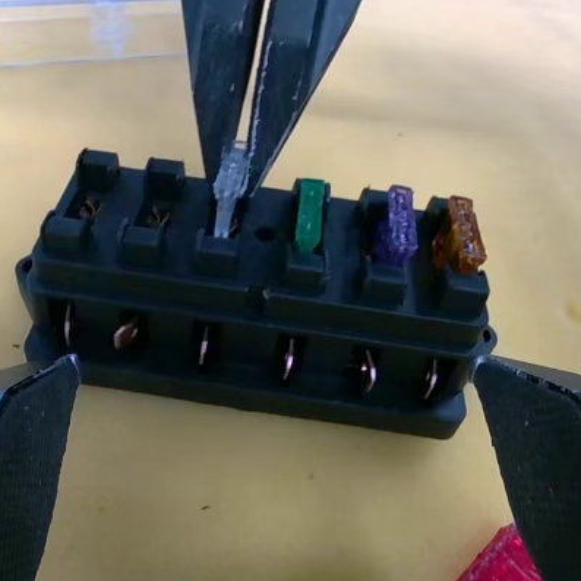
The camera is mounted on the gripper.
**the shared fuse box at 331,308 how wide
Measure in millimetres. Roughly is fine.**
50 mm

